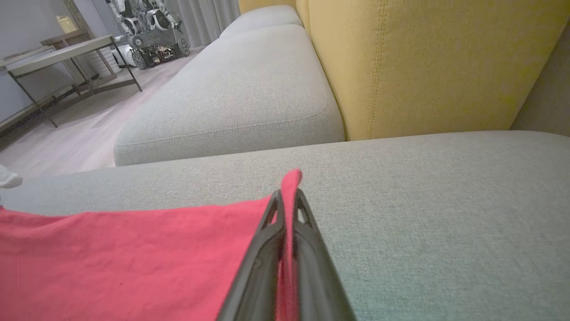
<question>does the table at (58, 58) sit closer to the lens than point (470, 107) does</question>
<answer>no</answer>
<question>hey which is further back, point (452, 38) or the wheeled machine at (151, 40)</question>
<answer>the wheeled machine at (151, 40)</answer>
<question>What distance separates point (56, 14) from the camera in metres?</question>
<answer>2.26m</answer>
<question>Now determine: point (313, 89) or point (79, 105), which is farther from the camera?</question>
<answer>point (79, 105)</answer>
